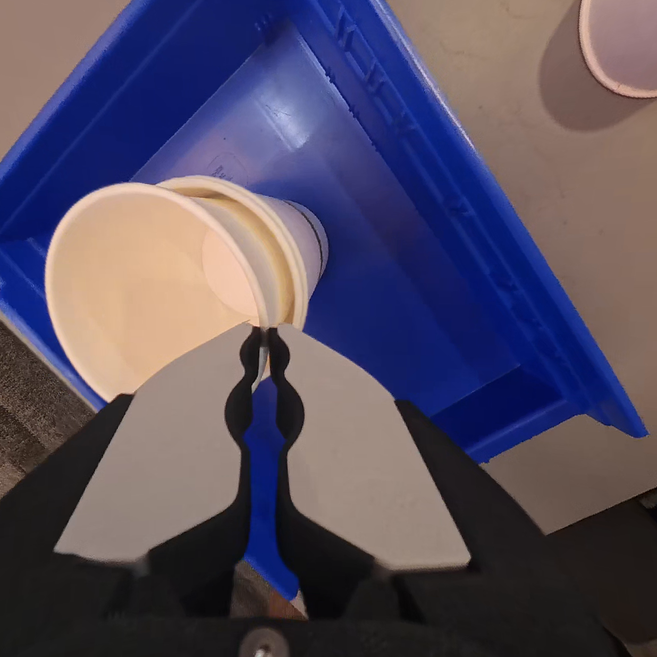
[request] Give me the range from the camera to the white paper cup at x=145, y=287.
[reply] 0.157 m
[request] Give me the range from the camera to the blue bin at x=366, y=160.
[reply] 0.275 m
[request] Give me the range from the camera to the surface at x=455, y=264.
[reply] 0.290 m
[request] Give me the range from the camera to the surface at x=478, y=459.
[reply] 0.284 m
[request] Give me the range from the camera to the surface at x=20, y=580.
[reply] 0.051 m
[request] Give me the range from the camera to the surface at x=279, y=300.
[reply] 0.147 m
